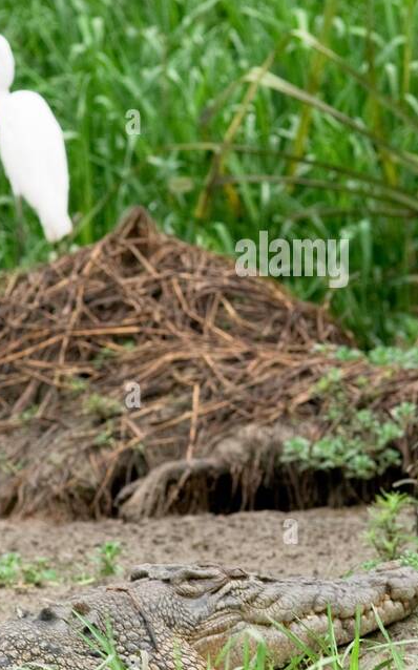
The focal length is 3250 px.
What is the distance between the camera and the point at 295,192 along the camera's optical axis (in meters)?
12.2

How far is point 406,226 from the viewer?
11.7 metres

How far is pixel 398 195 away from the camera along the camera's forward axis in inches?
438

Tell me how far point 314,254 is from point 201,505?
2.22 meters

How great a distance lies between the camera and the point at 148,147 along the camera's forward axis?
40.1 ft

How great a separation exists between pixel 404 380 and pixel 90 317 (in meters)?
1.64

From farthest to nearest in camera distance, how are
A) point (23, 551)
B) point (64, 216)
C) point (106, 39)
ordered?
point (106, 39), point (64, 216), point (23, 551)

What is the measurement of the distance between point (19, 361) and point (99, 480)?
3.18ft

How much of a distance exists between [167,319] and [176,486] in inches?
49.2

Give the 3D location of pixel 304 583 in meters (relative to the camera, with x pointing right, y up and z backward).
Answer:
(0.21, -0.54, -7.09)

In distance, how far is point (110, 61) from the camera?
516 inches

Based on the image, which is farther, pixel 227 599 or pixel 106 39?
pixel 106 39

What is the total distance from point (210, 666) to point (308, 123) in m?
5.08

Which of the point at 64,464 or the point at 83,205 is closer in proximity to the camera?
the point at 64,464

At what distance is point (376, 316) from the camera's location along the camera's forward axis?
11.7 metres

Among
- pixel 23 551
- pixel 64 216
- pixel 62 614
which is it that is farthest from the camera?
pixel 64 216

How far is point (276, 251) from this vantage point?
456 inches

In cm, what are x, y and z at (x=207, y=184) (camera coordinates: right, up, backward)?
(-1, 51, -1104)

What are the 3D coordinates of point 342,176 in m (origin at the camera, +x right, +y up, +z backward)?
(0.49, 0.57, -11.77)

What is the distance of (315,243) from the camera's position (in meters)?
11.6

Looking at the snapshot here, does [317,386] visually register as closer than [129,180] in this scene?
Yes

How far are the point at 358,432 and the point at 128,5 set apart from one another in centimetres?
509

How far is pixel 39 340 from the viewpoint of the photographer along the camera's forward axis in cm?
1068
